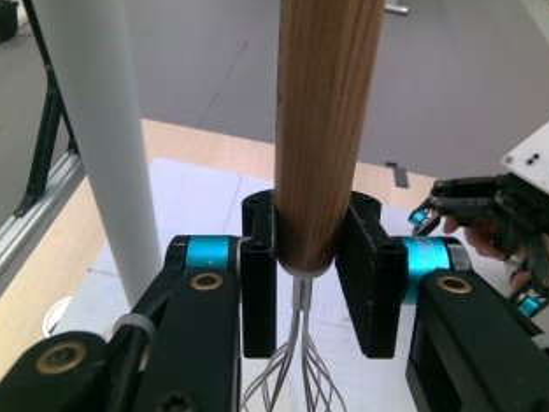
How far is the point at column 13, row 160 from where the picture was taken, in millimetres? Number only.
1346

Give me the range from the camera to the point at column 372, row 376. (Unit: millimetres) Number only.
382

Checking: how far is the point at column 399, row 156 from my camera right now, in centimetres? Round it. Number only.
164

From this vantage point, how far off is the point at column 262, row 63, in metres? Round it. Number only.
2.01

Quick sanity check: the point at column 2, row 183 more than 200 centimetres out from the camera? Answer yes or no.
No

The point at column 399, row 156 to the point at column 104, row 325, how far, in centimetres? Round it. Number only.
148

